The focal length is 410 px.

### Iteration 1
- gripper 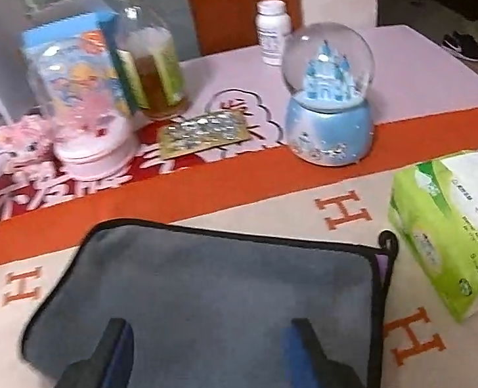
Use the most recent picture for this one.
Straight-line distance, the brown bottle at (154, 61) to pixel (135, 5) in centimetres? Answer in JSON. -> {"answer_cm": 7.8}
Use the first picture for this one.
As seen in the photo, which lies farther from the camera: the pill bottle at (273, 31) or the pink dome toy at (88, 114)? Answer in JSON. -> {"answer": "pill bottle"}

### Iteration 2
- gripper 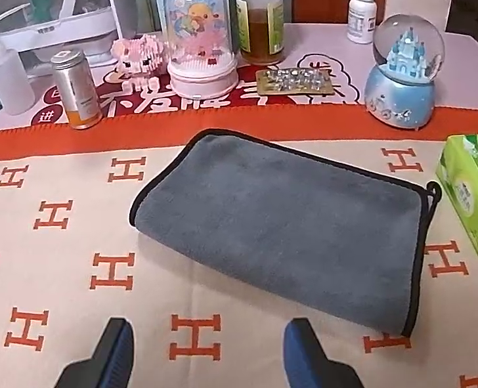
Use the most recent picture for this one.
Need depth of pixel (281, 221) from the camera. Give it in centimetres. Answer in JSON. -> {"answer_cm": 41.5}
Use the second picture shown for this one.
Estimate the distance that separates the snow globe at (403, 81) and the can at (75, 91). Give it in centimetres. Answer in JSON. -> {"answer_cm": 43.9}
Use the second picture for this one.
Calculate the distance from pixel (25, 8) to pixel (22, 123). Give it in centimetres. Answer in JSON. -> {"answer_cm": 21.1}
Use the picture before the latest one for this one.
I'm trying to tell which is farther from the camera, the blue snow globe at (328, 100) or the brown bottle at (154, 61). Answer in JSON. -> {"answer": "brown bottle"}
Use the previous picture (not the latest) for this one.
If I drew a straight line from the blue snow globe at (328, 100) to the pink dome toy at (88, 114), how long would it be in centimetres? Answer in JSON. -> {"answer_cm": 28.3}
